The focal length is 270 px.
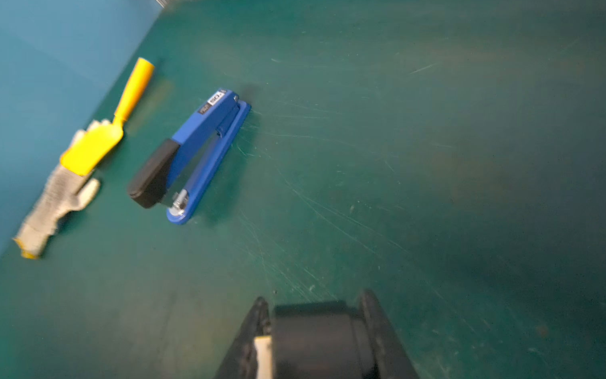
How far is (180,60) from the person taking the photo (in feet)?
1.451

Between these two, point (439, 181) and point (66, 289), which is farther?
point (66, 289)

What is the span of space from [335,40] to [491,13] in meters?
0.151

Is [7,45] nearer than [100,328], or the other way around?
[100,328]

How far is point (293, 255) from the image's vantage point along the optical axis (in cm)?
24.1

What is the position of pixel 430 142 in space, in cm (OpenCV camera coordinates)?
(10.4, -3.7, 21.5)

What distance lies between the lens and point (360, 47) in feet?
0.910

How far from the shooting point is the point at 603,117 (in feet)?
0.554

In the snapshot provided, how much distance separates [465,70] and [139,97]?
481 mm

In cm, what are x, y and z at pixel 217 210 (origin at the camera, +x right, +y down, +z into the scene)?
(-9.2, 1.9, 29.6)

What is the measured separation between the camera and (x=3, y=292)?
0.435 meters

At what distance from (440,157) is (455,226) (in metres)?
0.051

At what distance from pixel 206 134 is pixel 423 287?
0.805ft

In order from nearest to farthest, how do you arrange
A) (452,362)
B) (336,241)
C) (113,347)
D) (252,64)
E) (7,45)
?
(452,362), (336,241), (113,347), (252,64), (7,45)

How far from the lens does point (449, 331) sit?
0.177 m

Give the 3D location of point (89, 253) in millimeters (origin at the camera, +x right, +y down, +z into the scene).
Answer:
(-281, 76, 372)

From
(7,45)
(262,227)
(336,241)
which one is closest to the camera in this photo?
(336,241)

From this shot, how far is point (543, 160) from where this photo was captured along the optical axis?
17.8 centimetres

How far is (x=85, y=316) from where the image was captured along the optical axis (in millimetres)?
334

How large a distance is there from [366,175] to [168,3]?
0.609m

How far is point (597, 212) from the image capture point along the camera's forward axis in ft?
0.522

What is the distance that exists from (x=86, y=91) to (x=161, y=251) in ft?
1.413

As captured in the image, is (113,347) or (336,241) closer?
(336,241)
